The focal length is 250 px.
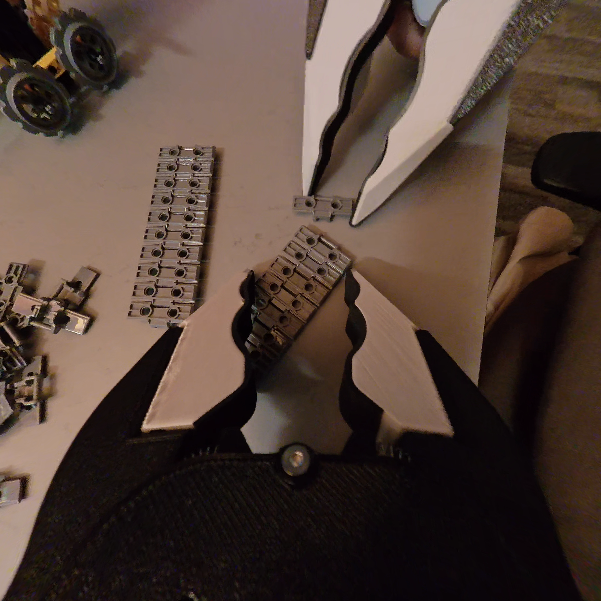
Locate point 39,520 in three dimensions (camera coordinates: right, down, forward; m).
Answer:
(-0.121, 0.102, 0.117)

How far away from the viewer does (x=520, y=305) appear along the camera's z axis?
20.8 cm

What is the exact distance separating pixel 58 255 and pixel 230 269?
0.113 metres

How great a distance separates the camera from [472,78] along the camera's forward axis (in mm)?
102

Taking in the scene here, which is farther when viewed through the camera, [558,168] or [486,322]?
[558,168]

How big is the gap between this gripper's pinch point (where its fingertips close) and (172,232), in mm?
85

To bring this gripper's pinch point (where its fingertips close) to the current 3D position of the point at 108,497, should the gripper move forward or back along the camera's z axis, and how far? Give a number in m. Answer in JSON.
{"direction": "back", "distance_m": 0.103}

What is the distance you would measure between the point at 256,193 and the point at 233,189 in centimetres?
1.7

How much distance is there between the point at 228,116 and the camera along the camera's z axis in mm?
184

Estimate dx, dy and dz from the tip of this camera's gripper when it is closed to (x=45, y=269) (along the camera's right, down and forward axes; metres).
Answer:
(-0.163, -0.006, 0.008)

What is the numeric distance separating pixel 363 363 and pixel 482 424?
3.2 centimetres

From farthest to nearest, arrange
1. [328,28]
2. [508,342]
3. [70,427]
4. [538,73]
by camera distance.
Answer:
[538,73]
[508,342]
[70,427]
[328,28]

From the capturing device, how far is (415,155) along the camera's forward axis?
0.123 meters

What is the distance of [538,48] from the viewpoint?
112.9cm

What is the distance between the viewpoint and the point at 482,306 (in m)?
0.148

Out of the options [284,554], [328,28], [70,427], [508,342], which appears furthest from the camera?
[508,342]

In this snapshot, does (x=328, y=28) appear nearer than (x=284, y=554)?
No

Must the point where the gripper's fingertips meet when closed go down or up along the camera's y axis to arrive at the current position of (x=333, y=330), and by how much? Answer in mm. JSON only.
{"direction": "down", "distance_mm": 32}

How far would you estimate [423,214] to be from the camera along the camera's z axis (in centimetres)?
16.2

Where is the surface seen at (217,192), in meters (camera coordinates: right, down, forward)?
(-0.056, -0.073, 0.170)

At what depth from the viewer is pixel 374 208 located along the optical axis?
148mm

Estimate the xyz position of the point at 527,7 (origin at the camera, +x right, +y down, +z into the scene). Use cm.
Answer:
(7.9, -10.2, 8.8)

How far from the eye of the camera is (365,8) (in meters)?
0.106

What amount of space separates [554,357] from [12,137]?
0.387 meters

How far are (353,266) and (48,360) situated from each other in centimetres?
18.9

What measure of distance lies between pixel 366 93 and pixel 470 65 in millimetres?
104

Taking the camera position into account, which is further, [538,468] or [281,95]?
[281,95]
